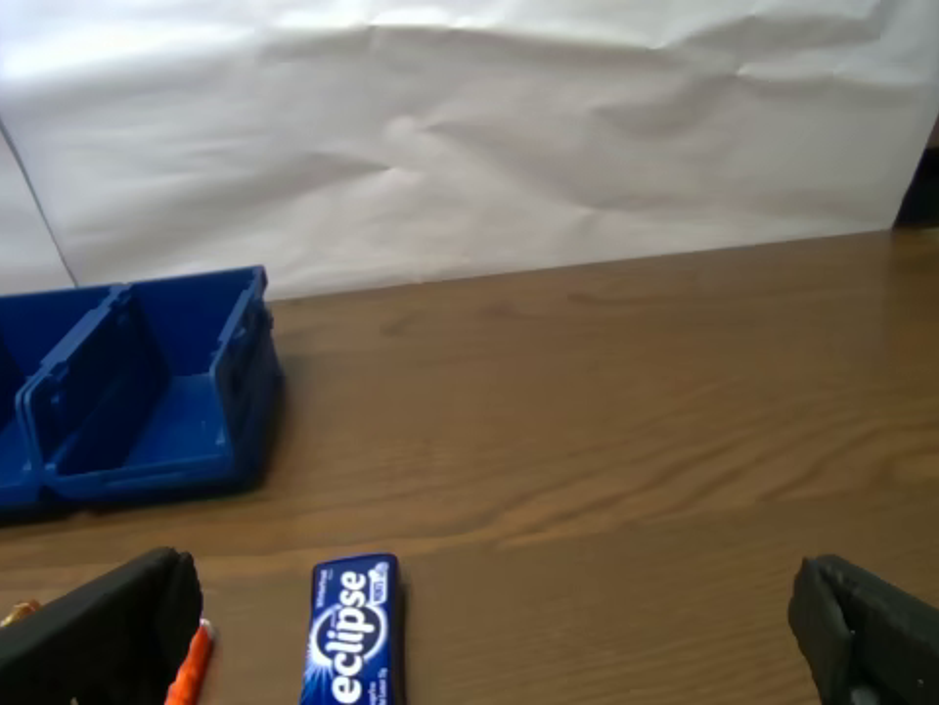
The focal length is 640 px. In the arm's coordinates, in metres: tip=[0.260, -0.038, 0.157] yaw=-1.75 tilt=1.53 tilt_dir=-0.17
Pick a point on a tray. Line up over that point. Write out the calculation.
Tray: pixel (77, 394)
Going straight down, the gripper lands: below the image
Gap right in the image: about -0.254 m
Gap up in the image: about 0.224 m
Image right, in the arm's axes = (cos(yaw), sin(yaw)) = (cos(-1.75), sin(-1.75)) = (-0.178, -0.984)
Image up, in the arm's axes = (-sin(yaw), cos(yaw)) = (0.984, -0.178)
Move = gap right * image right + gap up * image up = -0.254 * (-0.178, -0.984) + 0.224 * (0.984, -0.178) = (0.266, 0.210) m
Goal = tip + move = (0.260, -0.038) + (0.266, 0.210) = (0.526, 0.172) m
Length of the move = sqrt(0.266^2 + 0.210^2) = 0.339 m
Lined up before moving (within 0.02 m)? 0.339 >= 0.02, so no
